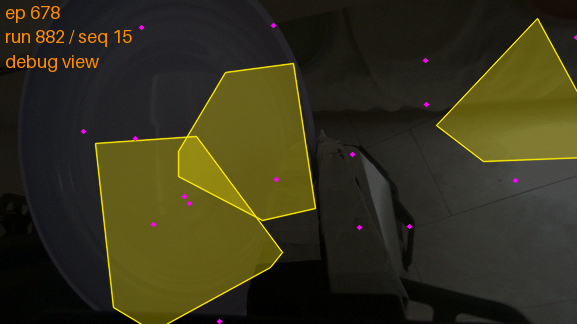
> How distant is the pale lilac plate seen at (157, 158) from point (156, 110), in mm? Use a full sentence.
In the real scene, point (156, 110) and the pale lilac plate seen at (157, 158) are separated by 30 mm, point to point.
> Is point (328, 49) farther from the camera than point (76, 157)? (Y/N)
Y.
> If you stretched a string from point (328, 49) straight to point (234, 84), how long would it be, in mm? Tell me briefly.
The distance separating point (328, 49) and point (234, 84) is roughly 553 mm.
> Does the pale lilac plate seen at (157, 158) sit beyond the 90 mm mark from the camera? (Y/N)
Y.
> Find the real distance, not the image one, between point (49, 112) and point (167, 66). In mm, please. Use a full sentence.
Taking depth into account, point (49, 112) and point (167, 66) are 79 mm apart.
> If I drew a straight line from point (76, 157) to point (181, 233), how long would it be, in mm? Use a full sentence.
The actual distance between point (76, 157) and point (181, 233) is close to 85 mm.
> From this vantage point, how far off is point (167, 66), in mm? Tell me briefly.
In camera coordinates, point (167, 66) has a depth of 170 mm.
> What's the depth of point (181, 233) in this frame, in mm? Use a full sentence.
By my estimate, point (181, 233) is 183 mm from the camera.
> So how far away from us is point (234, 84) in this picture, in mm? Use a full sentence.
The estimated depth of point (234, 84) from the camera is 161 mm.
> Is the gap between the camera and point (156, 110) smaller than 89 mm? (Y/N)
N.
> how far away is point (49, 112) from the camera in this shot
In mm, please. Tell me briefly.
The photo places point (49, 112) at a depth of 175 mm.
